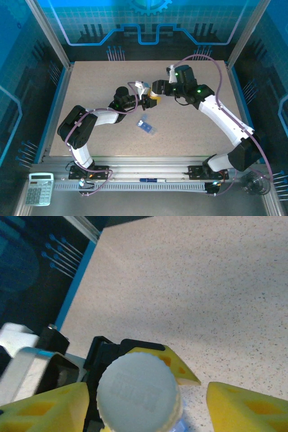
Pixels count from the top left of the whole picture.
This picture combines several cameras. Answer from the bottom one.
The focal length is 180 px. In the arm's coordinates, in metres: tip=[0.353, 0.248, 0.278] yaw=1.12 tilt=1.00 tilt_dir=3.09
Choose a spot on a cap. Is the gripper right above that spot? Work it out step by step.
Cap: pixel (137, 389)
Spot straight below the gripper: (147, 391)
Offset right in the image ≈ 0.001 m
Offset up in the image ≈ 0.000 m
Image right, in the arm's axes = (cos(yaw), sin(yaw)) = (cos(1.12), sin(1.12)) = (0.436, 0.900)
Image up, in the arm's axes = (-sin(yaw), cos(yaw)) = (-0.900, 0.436)
Move = offset right × image right + offset up × image up = 0.001 × (0.436, 0.900) + 0.000 × (-0.900, 0.436) = (0.000, 0.001) m
New position = tip + move = (0.353, 0.248) + (0.000, 0.001) = (0.353, 0.249) m
Distance to move = √(0.000² + 0.001²) = 0.001 m
Lined up (within 0.02 m)? 0.001 < 0.02, so yes
